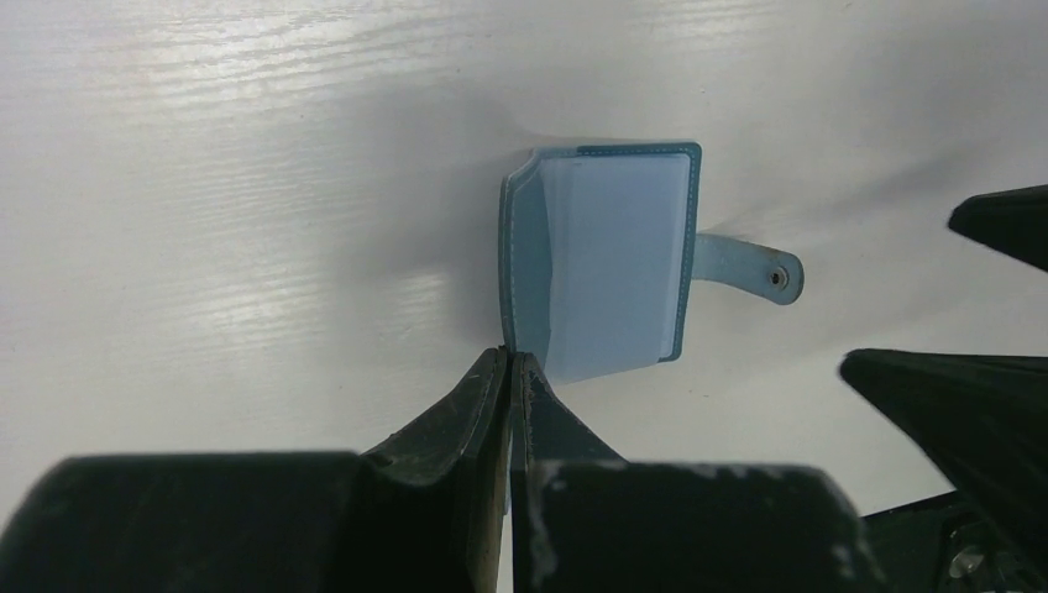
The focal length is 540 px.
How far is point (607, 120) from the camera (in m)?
0.22
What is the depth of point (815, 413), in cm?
30.6
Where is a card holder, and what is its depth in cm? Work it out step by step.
Location: (606, 253)
Opposite edges: (643, 145), (656, 362)
Span in pixels = √((656 − 643)² + (362 − 145)²) = 217 px
True span ≈ 9.3 cm
Depth = focal length × true span / span in pixels = 540 × 9.3 / 217 = 23.1 cm
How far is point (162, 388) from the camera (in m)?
0.21
